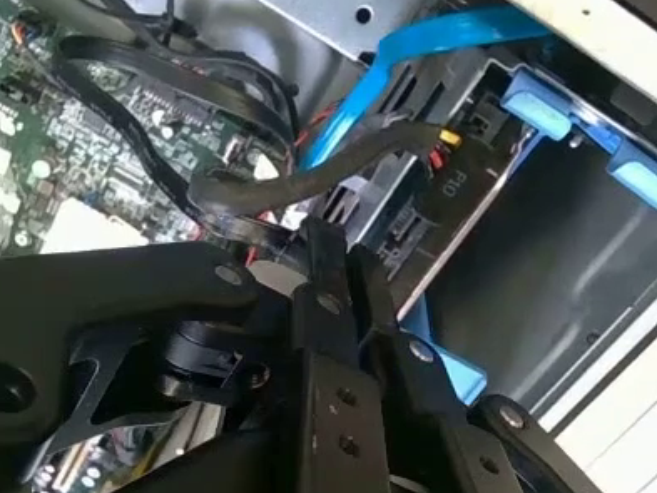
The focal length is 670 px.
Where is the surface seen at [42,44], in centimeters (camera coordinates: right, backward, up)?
(-12.6, -29.4, 8.9)

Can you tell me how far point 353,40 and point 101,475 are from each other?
0.989 feet

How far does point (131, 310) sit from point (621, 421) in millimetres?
356

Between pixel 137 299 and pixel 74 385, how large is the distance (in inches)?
0.59

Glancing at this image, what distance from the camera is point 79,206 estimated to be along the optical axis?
1.047 ft

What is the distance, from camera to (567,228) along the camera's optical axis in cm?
23.2

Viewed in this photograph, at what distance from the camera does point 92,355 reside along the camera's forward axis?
0.09m

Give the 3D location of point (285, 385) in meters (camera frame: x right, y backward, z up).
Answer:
(-0.007, -0.099, -0.021)

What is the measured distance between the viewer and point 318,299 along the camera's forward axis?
0.413ft

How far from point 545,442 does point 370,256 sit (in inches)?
2.42

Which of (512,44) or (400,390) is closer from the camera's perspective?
(400,390)

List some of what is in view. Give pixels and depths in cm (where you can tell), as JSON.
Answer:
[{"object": "disk", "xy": [447, 213], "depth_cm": 17.7}, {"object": "blue wire", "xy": [425, 37]}, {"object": "black wire", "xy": [330, 171]}]

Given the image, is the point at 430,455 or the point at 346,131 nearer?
the point at 430,455

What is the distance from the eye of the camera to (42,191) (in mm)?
317

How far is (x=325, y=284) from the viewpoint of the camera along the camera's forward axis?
0.13m

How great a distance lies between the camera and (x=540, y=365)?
0.652 ft

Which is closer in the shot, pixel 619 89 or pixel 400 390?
pixel 400 390

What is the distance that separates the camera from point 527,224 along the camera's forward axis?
0.863ft
